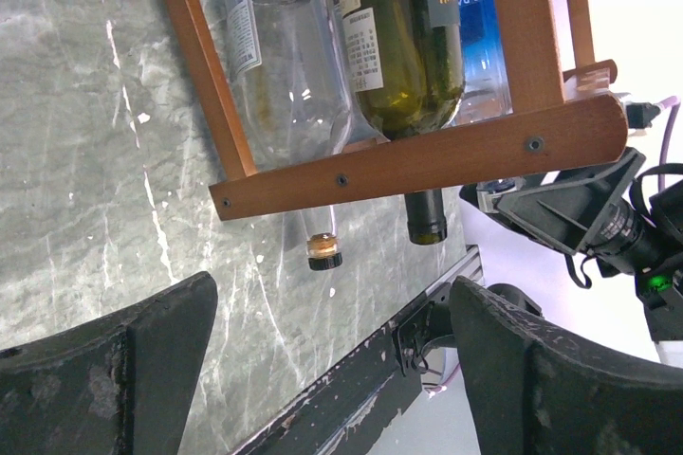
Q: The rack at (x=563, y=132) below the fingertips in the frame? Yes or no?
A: No.
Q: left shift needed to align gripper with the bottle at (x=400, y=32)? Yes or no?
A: no
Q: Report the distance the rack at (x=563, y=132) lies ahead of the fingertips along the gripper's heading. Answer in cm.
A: That'd be 6.9 centimetres.
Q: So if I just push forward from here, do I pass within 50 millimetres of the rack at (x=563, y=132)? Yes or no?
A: no
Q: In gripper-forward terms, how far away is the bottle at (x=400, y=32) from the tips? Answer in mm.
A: 163 millimetres in the pointing direction.
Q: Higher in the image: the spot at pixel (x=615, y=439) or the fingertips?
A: In the image, the fingertips appear higher than the spot at pixel (x=615, y=439).
